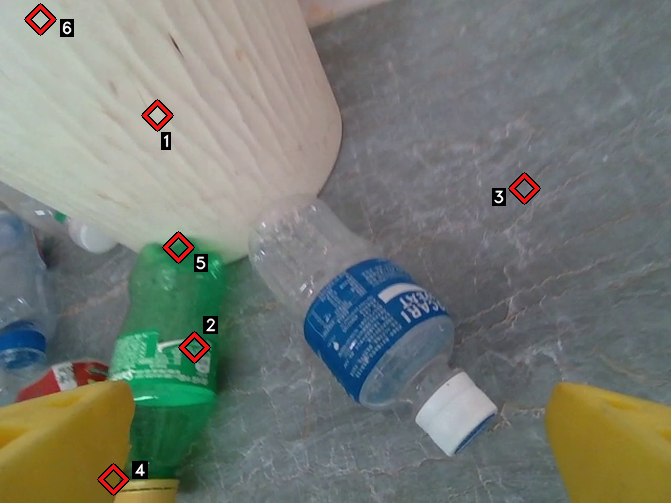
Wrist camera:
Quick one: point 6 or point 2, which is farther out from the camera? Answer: Point 2, by depth.
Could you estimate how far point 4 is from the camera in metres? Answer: Roughly 0.087 m.
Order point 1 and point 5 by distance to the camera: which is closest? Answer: Point 1 is closer.
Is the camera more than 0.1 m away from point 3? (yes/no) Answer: Yes
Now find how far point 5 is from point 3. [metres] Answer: Estimated: 0.228 m.
